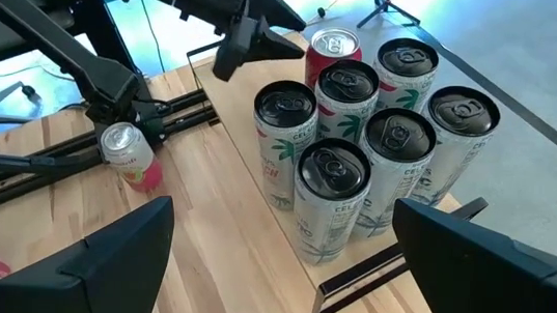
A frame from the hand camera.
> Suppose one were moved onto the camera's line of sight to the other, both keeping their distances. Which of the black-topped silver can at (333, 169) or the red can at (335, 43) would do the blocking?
The black-topped silver can.
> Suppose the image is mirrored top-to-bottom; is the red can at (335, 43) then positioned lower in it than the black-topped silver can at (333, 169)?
Yes.
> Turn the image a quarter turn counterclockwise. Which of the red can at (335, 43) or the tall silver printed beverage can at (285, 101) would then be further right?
The tall silver printed beverage can.
